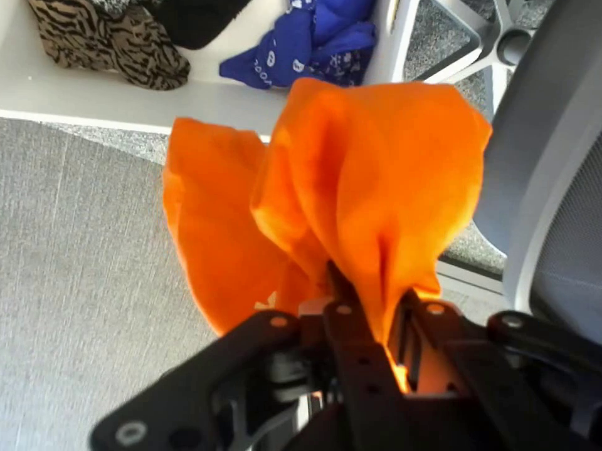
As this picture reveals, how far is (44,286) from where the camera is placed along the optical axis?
149.8 cm

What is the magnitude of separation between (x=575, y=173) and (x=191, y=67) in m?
0.416

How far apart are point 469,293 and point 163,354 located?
1115 millimetres

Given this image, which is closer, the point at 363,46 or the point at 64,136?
the point at 363,46

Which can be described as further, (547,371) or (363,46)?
(363,46)

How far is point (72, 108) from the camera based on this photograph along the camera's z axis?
1.413ft

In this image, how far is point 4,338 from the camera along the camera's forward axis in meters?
1.614

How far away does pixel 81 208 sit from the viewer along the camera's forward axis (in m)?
1.359

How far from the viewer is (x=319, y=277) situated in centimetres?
15.5

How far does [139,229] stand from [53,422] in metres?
1.084

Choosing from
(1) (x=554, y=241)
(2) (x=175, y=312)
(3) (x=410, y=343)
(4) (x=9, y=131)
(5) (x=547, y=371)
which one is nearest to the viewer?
(5) (x=547, y=371)

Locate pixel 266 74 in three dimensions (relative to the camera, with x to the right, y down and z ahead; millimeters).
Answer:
(-40, -171, 519)

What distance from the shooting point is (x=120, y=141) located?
4.095 feet

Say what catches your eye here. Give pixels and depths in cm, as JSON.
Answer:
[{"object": "shirt", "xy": [379, 162], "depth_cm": 14.3}]

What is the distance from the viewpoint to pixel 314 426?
0.289ft

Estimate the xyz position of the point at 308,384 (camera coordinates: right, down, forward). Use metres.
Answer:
(0.002, 0.042, 0.123)

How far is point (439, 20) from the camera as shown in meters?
1.164

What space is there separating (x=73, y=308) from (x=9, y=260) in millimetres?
255
